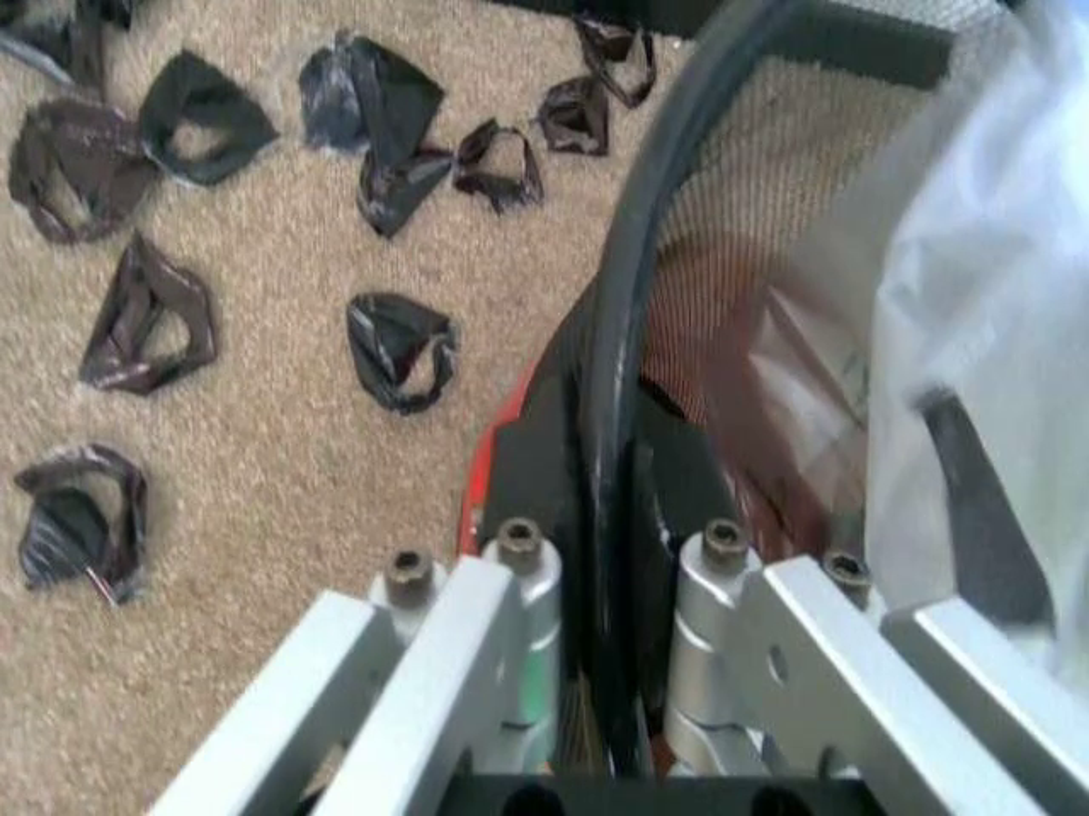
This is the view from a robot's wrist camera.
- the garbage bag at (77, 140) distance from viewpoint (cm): 30
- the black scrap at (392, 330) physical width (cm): 6
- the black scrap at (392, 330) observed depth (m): 0.35
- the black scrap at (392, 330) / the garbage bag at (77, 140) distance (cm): 19
